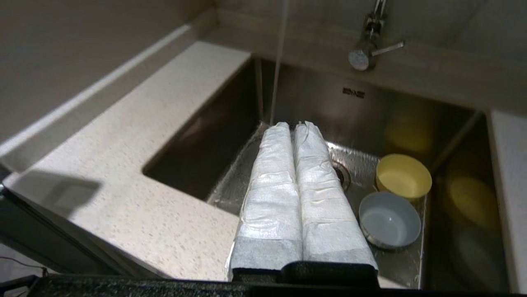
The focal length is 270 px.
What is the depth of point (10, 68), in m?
0.376
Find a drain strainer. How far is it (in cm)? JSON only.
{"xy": [346, 180], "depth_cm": 66.2}
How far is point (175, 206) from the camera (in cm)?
37.5
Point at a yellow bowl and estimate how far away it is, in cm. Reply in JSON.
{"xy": [403, 174], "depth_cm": 64.3}
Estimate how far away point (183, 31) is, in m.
0.644
